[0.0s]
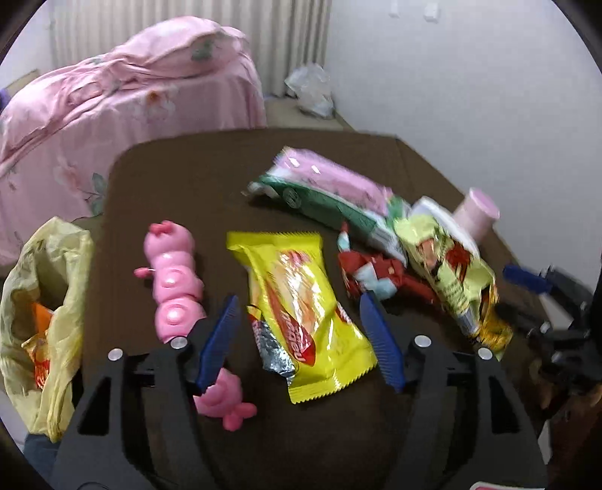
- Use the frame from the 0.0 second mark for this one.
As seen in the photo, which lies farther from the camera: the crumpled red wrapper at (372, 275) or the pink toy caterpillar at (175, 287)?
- The crumpled red wrapper.
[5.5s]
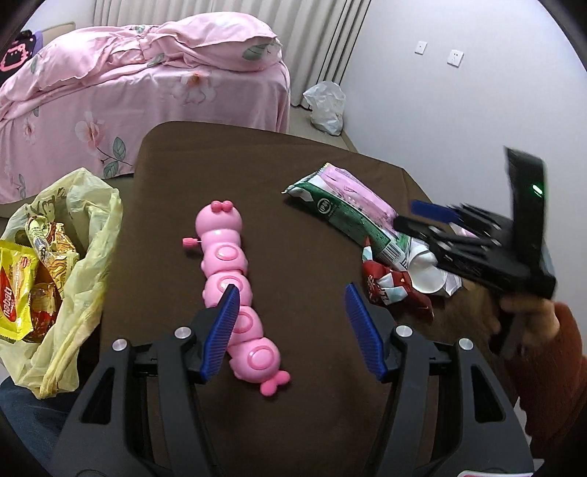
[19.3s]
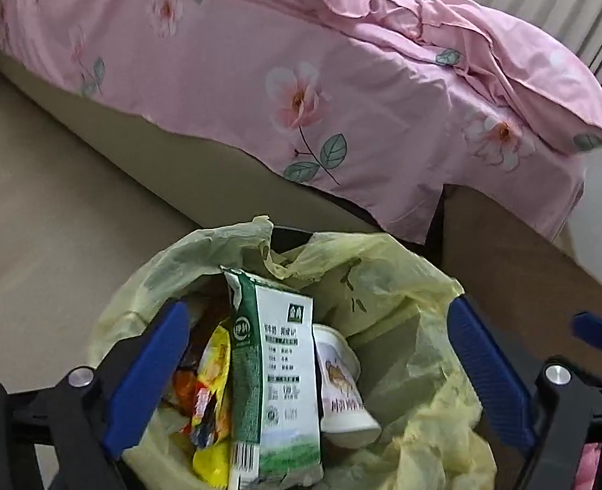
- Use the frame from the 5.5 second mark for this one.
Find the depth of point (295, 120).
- 173.7 centimetres.
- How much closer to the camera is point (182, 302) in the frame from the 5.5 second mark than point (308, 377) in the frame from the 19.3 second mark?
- 11.2 centimetres.
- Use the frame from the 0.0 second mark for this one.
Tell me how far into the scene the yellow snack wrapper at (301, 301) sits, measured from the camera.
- 13.3 centimetres.
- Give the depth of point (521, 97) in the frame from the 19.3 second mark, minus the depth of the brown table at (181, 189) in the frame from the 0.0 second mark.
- 18.7 centimetres.
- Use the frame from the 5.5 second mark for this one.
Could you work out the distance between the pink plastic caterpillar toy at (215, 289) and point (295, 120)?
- 188.8 centimetres.
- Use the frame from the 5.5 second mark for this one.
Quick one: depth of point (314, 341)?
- 15.5 centimetres.
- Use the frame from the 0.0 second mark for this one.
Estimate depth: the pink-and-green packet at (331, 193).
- 19.8 centimetres.
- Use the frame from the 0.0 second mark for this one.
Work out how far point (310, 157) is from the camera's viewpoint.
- 20.2 centimetres.
